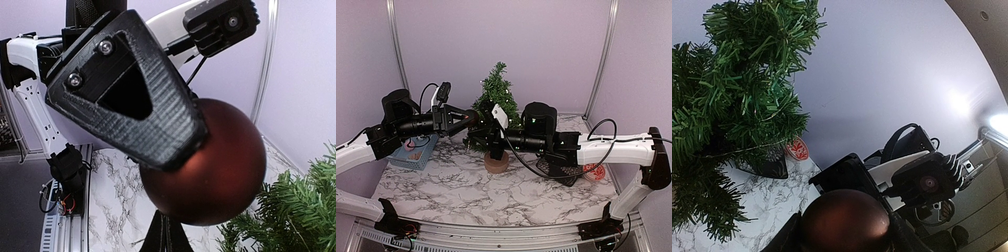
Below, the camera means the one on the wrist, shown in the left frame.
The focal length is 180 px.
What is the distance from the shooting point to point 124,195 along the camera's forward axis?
468 millimetres

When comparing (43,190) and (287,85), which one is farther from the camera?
(287,85)

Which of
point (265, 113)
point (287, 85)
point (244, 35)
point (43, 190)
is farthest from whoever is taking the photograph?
point (265, 113)

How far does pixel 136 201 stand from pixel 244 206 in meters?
0.454

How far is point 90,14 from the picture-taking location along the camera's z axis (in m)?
0.133

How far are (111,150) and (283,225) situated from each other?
1.935 ft

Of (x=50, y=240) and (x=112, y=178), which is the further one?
(x=112, y=178)

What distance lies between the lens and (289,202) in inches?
5.11

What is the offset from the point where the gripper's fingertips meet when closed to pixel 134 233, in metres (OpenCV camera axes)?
(-0.069, 0.204, 0.274)

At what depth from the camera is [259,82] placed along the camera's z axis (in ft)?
2.388

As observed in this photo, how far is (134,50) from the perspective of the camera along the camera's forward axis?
0.067 m

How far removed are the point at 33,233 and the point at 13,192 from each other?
19.2 centimetres

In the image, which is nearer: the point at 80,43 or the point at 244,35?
the point at 80,43

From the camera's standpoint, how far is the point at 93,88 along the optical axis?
0.082 m

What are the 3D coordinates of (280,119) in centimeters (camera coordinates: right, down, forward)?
(49.0, -2.1, 65.0)

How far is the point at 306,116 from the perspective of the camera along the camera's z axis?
20.34 inches

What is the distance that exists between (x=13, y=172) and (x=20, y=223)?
24.0 centimetres

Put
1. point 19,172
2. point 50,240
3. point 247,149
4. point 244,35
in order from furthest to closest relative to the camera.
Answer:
point 19,172, point 50,240, point 244,35, point 247,149

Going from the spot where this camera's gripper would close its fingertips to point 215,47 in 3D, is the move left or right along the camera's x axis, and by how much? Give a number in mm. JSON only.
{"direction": "right", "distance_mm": 36}

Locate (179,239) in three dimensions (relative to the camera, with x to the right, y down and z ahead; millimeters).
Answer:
(6, 47, 63)

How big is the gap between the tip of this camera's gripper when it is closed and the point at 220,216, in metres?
0.053

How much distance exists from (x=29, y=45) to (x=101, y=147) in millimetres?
507

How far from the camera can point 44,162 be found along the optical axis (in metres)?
0.551

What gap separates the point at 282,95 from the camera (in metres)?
0.625

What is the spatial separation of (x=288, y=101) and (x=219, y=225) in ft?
1.774

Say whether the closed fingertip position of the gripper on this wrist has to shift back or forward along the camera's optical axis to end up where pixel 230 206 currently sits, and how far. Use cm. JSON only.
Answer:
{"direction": "back", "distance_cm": 4.7}

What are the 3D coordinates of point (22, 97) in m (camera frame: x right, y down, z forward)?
(-0.320, -0.062, 0.323)
